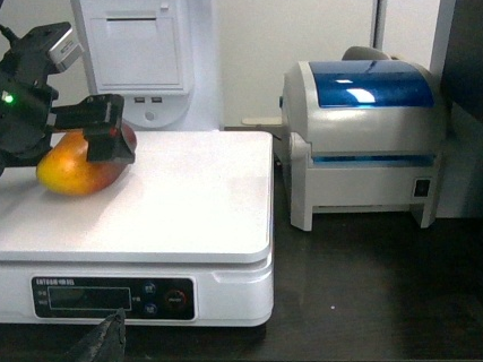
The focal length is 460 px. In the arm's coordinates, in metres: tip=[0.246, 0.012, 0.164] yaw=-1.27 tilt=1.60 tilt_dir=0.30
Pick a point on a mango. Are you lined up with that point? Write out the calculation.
Mango: at (79, 165)
Spot straight below the gripper: below the image
Gap right in the image: about -0.181 m
Gap up in the image: about 0.305 m
Image right, in the arm's axes = (cos(yaw), sin(yaw)) = (cos(-1.27), sin(-1.27)) = (0.296, -0.955)
Image up, in the arm's axes = (-sin(yaw), cos(yaw)) = (0.955, 0.296)
Move = gap right * image right + gap up * image up = -0.181 * (0.296, -0.955) + 0.305 * (0.955, 0.296) = (0.238, 0.263) m
Goal = tip + move = (0.246, 0.012) + (0.238, 0.263) = (0.484, 0.275) m
Distance to move = sqrt(0.238^2 + 0.263^2) = 0.355 m
Lined up (within 0.02 m)? 0.355 >= 0.02, so no
